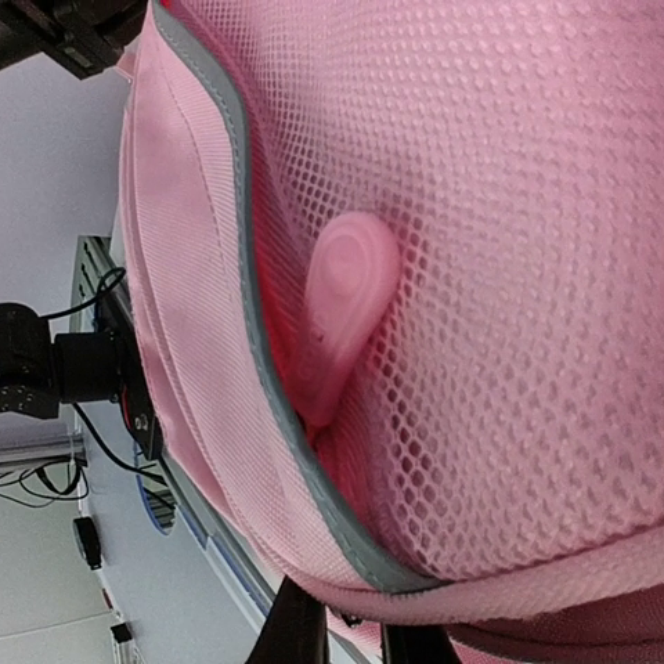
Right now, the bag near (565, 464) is 5.6 cm from the gripper tips.
